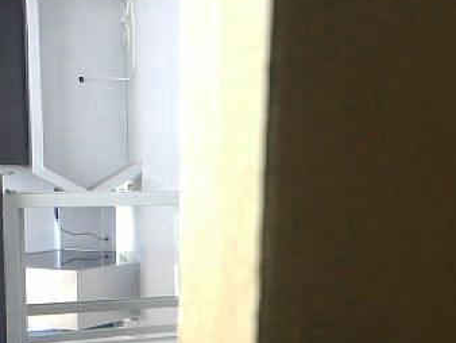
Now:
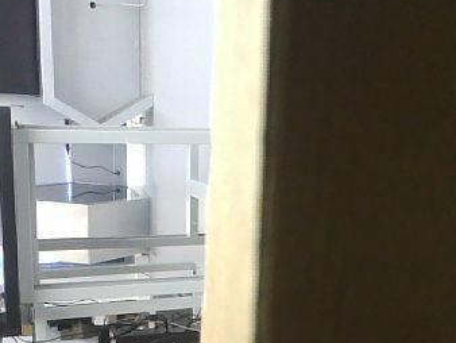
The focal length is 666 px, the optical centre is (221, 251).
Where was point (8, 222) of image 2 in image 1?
out of view
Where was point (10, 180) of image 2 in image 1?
out of view
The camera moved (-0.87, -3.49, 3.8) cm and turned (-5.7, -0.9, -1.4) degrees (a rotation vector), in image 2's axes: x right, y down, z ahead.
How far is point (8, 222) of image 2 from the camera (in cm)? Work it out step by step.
Match in image 1: out of view, so can't triangulate
Estimated depth ≈ 244.0 cm
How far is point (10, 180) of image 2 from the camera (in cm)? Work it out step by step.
Match in image 1: out of view, so can't triangulate
Estimated depth ≈ 241.3 cm
